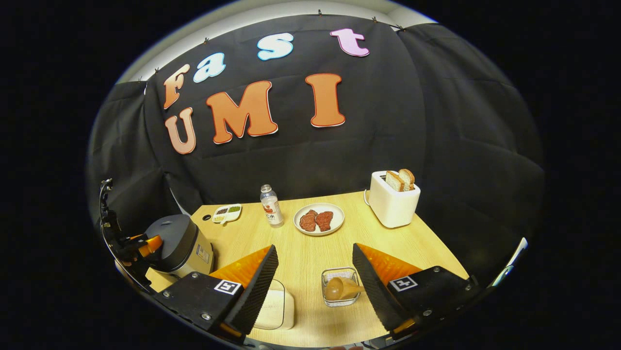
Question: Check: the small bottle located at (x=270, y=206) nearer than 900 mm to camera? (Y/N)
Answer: Y

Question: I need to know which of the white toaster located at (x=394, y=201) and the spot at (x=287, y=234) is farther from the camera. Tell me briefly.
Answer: The spot at (x=287, y=234).

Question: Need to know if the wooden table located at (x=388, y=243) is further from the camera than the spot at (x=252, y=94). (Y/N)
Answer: N

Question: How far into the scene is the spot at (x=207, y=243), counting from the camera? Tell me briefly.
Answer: 390 mm, roughly.

